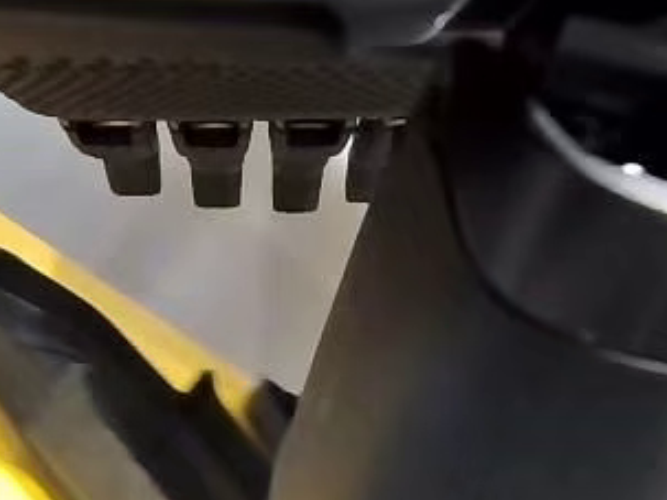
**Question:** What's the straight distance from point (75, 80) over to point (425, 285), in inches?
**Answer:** 1.8 inches

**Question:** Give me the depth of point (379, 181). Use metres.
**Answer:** 0.074 metres

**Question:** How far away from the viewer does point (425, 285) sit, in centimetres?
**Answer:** 6.9 centimetres

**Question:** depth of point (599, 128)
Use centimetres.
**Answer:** 6.4 centimetres

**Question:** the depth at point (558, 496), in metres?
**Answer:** 0.073 metres

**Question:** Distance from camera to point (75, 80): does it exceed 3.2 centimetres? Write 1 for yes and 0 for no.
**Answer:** 1

